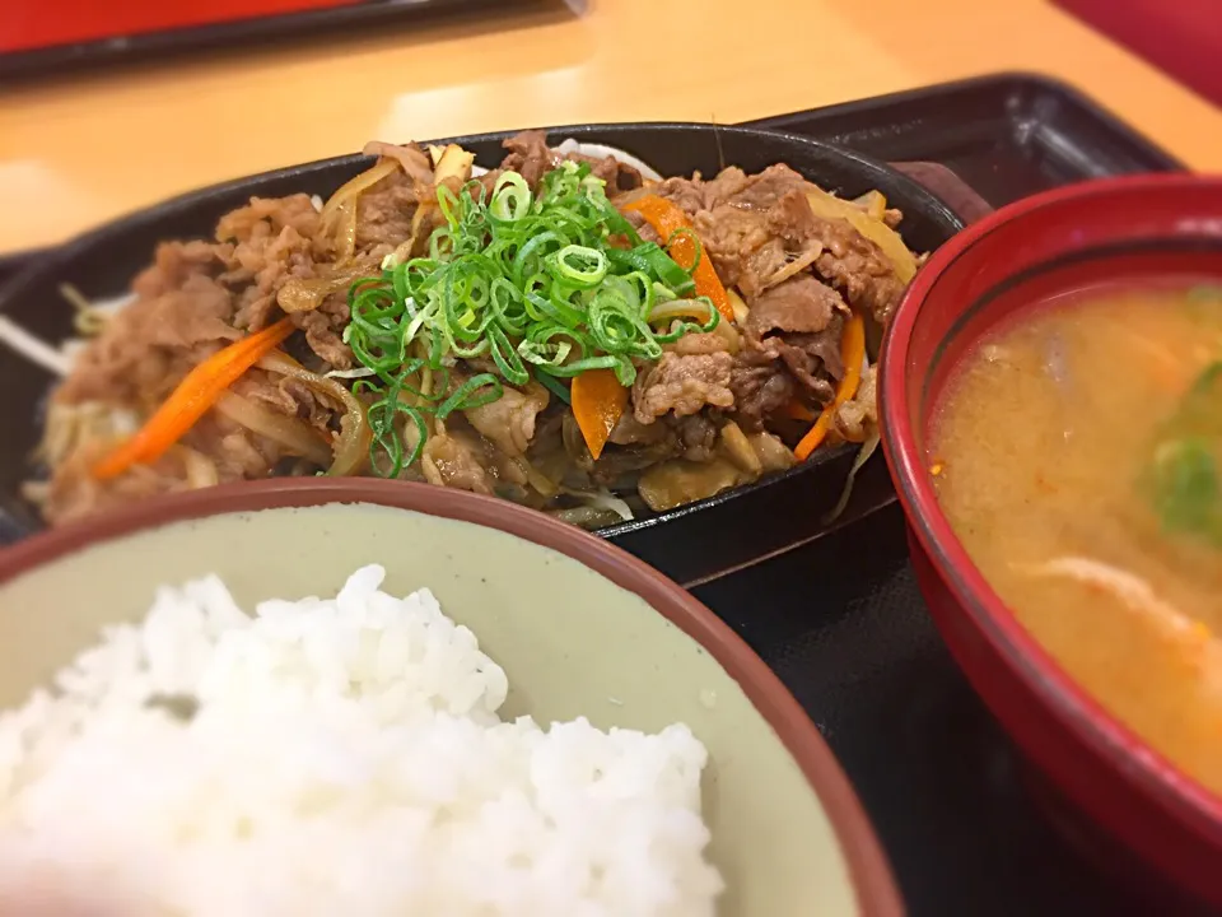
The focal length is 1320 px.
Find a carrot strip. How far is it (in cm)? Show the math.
Position in the image: (192, 400)
Edges: (101, 479), (287, 319)
Span in pixels = sqrt((287 - 101)^2 + (479 - 319)^2) = 245 px
Actual span ≈ 5.1 cm
Distance from the camera = focal length * actual span / span in pixels = 1320 * 5.1 / 245 = 27.5 cm
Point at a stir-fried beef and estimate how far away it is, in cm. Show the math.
Position in the image: (523, 418)
Edges: (71, 373), (886, 316)
Span in pixels = sqrt((886 - 71)^2 + (373 - 316)^2) = 817 px
Actual span ≈ 18.0 cm
Distance from the camera = focal length * actual span / span in pixels = 1320 * 18.0 / 817 = 29.1 cm
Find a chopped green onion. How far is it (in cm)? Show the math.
Position in the image: (509, 305)
Edges: (354, 386), (698, 246)
Span in pixels = sqrt((698 - 354)^2 + (386 - 246)^2) = 371 px
Actual span ≈ 8.1 cm
Distance from the camera = focal length * actual span / span in pixels = 1320 * 8.1 / 371 = 28.8 cm
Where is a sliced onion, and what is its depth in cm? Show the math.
Position in the image: (350, 420)
Edges: (280, 350), (367, 464)
Span in pixels = sqrt((367 - 280)^2 + (464 - 350)^2) = 143 px
Actual span ≈ 3.1 cm
Distance from the camera = focal length * actual span / span in pixels = 1320 * 3.1 / 143 = 28.6 cm
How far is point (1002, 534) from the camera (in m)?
0.239
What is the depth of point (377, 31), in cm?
42.9
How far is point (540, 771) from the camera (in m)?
0.208
